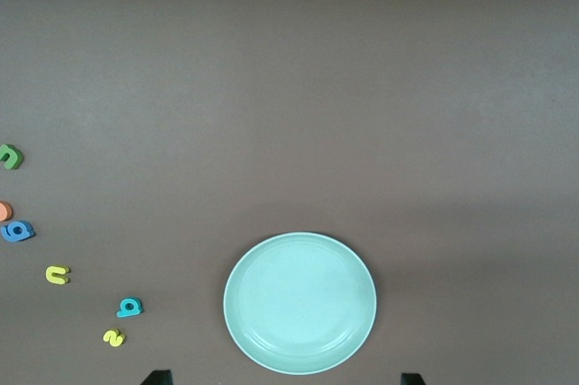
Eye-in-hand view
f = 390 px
From this photo, how wide is the blue plate at [298, 303]?

around 19.7 centimetres

